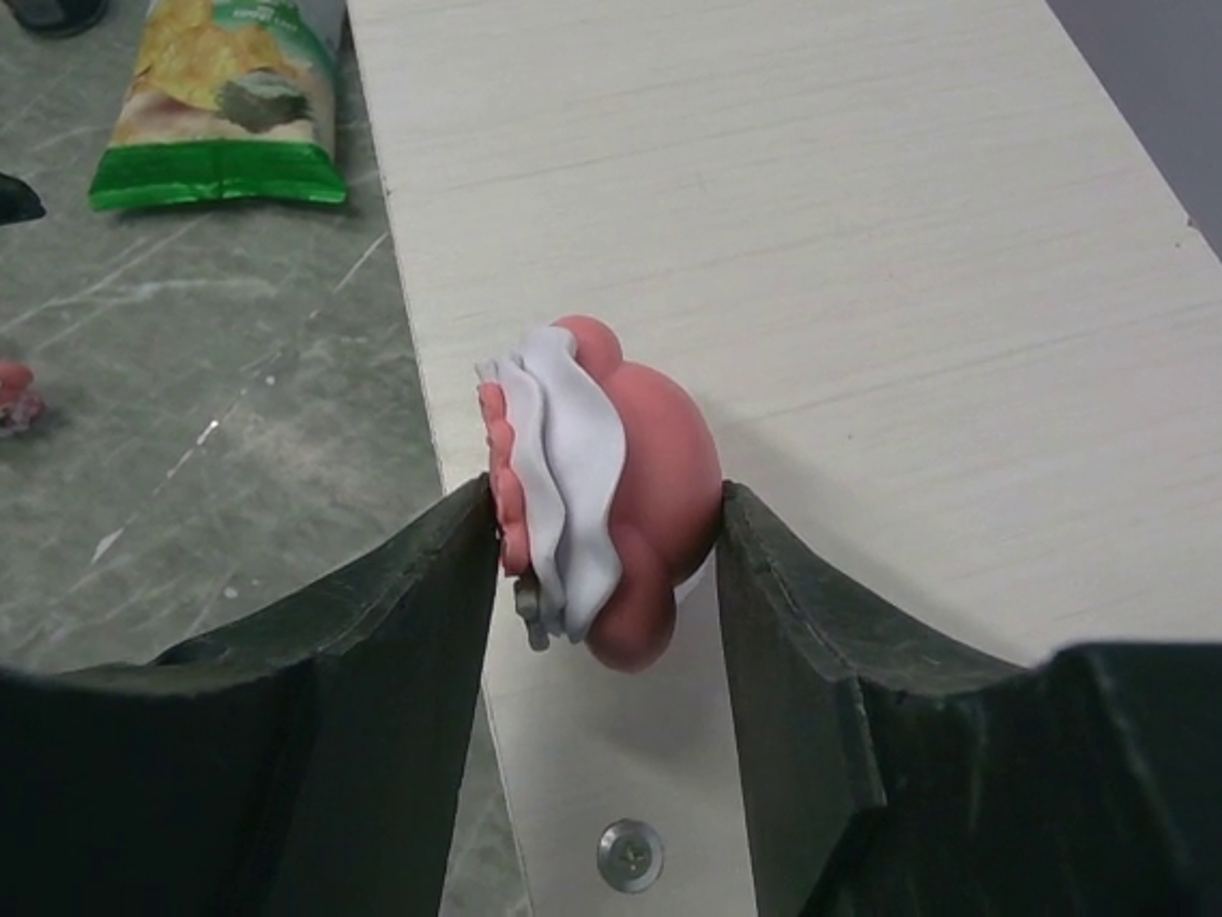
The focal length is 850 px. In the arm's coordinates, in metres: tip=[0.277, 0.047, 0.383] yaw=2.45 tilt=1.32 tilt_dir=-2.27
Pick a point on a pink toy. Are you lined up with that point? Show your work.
Pink toy: at (606, 477)
Where the gripper would land if lowered straight down: (604, 501)
Gap right in the image: about 0.000 m
Gap up in the image: about -0.004 m
Image right, in the arm's axes = (cos(yaw), sin(yaw)) = (cos(2.45), sin(2.45)) = (-0.770, 0.638)
Image up, in the arm's axes = (-sin(yaw), cos(yaw)) = (-0.638, -0.770)
Move = gap right * image right + gap up * image up = 0.000 * (-0.770, 0.638) + (-0.004) * (-0.638, -0.770) = (0.003, 0.003) m
Target = tip + move = (0.277, 0.047) + (0.003, 0.003) = (0.280, 0.050) m
Distance to move = sqrt(0.003^2 + 0.003^2) = 0.004 m
Lined up (within 0.02 m)? 0.004 < 0.02, so yes
